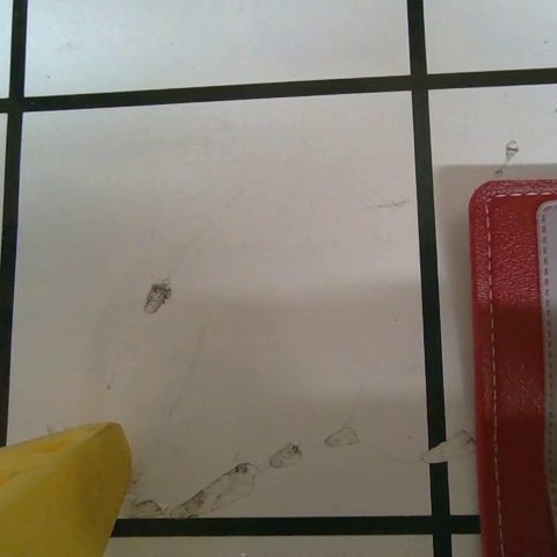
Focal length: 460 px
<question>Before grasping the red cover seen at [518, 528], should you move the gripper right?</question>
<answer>yes</answer>
